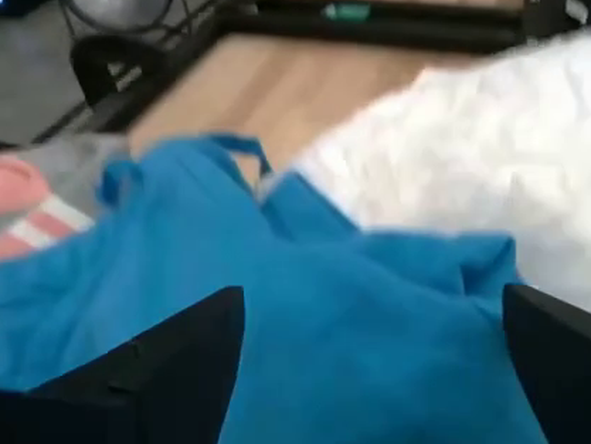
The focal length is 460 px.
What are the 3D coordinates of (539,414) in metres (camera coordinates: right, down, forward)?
(0.049, 0.039, 0.087)

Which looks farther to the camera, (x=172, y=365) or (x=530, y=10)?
(x=530, y=10)

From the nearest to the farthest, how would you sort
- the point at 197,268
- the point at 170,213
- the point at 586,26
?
the point at 197,268
the point at 170,213
the point at 586,26

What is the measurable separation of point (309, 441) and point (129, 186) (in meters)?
0.15

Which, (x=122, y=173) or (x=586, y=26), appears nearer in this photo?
(x=122, y=173)

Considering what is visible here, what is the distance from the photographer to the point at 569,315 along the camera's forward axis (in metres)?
0.08

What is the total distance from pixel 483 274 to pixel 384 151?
6.9 centimetres

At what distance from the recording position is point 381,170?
179 mm

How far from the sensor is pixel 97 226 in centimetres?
23.3

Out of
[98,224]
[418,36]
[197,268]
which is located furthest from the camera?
[418,36]

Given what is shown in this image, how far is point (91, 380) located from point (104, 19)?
9.100ft

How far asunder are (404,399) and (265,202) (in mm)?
86

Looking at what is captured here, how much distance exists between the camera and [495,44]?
1.340ft

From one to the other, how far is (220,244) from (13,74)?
2.67 m

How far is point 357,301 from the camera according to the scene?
0.13m

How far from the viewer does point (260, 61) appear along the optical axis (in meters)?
0.45

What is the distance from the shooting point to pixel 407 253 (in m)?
0.14

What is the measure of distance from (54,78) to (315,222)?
8.259 feet

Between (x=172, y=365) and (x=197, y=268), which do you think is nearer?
(x=172, y=365)

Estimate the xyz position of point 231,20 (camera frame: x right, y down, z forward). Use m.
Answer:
(-0.067, -0.215, 0.499)

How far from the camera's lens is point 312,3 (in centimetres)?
51.0

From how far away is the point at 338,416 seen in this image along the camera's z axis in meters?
0.13

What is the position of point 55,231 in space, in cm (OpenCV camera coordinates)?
(-13.5, 0.6, 27.2)
